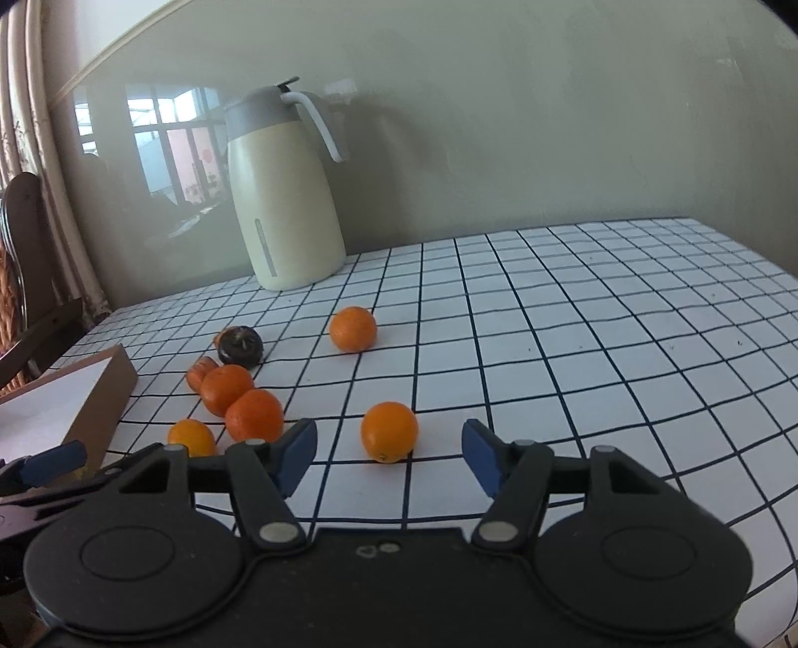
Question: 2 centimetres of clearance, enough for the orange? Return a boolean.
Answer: False

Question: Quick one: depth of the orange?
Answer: Approximately 18.9 centimetres.

